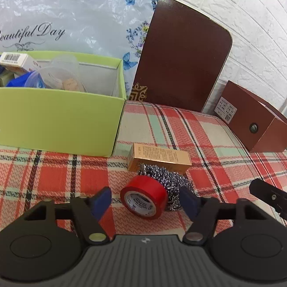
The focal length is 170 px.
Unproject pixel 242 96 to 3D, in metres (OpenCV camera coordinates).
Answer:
(0.253, -0.123, 0.352)

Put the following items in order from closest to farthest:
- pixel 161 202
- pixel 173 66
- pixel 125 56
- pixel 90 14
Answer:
pixel 161 202 < pixel 90 14 < pixel 125 56 < pixel 173 66

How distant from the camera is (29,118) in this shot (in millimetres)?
146

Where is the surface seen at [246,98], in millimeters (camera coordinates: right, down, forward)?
(256, -116, 342)

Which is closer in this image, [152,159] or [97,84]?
[152,159]

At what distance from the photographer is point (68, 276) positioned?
0.035m

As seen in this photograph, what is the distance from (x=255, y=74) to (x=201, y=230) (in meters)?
0.554

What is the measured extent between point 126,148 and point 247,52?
440mm

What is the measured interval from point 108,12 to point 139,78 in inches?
6.21

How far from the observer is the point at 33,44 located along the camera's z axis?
21.4 cm

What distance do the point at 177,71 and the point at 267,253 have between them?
364mm

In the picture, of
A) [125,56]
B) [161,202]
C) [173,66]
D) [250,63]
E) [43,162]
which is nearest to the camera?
[161,202]

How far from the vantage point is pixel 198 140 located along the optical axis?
303 millimetres

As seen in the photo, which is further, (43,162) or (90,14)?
(90,14)

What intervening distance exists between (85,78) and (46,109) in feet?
0.504

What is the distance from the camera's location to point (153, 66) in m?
0.318

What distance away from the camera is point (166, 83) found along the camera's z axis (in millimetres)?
352

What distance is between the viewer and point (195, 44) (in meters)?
0.299

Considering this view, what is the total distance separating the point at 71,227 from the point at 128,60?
0.974ft

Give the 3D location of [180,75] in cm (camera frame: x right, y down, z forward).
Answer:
(8.5, -15.6, 34.7)

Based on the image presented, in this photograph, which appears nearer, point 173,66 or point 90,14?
point 90,14

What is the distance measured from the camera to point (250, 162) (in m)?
0.310

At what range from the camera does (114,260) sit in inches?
1.80
